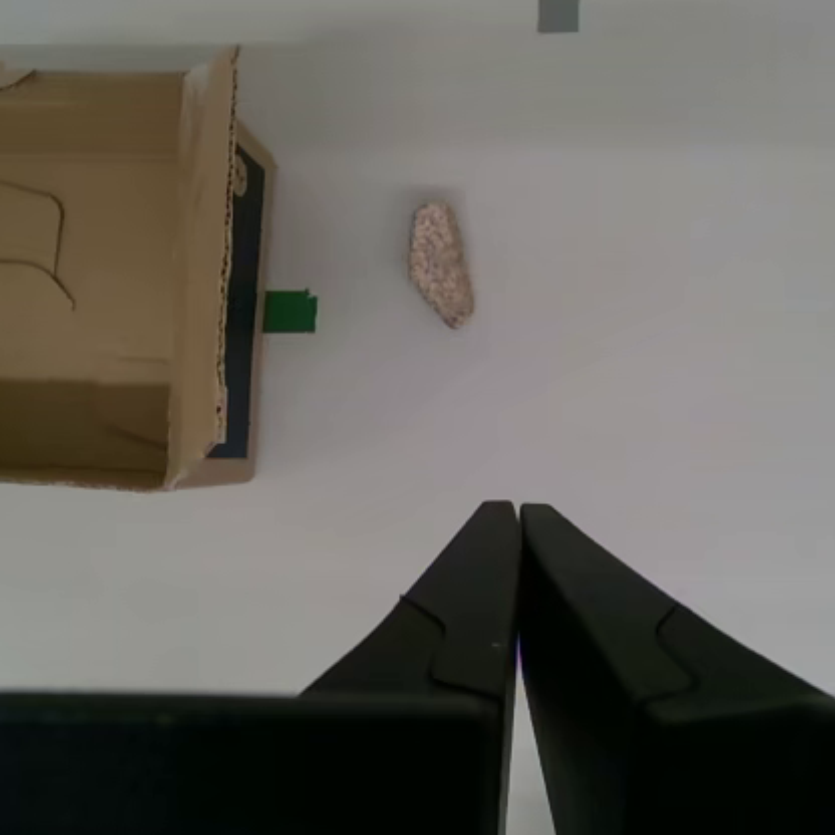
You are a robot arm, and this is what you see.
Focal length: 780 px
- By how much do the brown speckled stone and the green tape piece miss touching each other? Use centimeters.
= 6.3
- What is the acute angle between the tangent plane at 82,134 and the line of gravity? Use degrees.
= 3
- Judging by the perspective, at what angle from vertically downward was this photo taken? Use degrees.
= 9
